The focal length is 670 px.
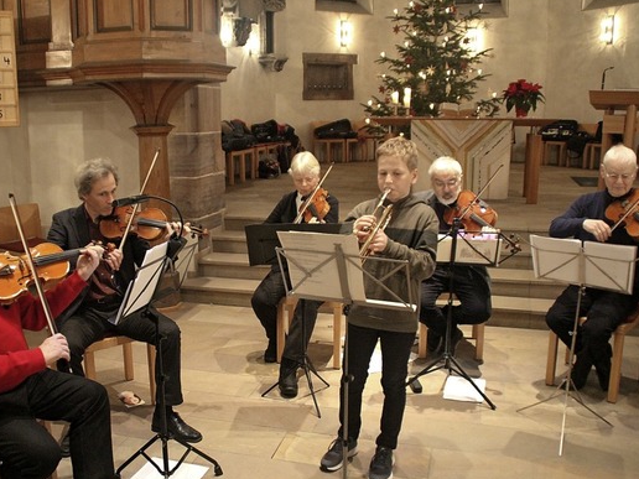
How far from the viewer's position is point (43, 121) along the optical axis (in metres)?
5.84

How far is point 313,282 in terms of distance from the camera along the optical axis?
106 inches

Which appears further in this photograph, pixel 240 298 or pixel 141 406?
pixel 240 298

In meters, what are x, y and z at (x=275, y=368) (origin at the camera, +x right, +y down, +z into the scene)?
(-0.29, 0.84, 4.33)

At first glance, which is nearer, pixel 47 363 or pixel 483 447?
pixel 47 363

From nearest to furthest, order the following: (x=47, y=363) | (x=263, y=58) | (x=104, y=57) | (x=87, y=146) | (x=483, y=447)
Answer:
1. (x=47, y=363)
2. (x=483, y=447)
3. (x=104, y=57)
4. (x=87, y=146)
5. (x=263, y=58)

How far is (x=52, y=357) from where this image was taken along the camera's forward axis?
2.32 metres

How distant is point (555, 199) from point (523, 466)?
16.1 ft

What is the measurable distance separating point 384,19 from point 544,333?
9.10 meters

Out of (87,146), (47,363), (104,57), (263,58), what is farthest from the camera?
(263,58)

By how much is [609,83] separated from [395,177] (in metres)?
10.1

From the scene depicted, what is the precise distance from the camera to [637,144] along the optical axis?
10.5m

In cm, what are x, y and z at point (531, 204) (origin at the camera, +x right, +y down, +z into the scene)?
(223, -36, 716)

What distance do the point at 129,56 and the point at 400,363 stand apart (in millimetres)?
3125

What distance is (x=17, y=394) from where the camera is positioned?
8.10 ft

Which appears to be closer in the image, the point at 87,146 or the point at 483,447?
the point at 483,447

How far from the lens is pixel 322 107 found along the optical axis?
12.6 meters

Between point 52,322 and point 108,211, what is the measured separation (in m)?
0.97

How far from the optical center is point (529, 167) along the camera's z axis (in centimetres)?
729

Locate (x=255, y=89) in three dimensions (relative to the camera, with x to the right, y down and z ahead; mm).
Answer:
(-1077, -2524, 11267)

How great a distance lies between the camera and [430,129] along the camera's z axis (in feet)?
22.8

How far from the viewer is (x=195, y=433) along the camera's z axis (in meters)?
3.34

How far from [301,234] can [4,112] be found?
3488mm
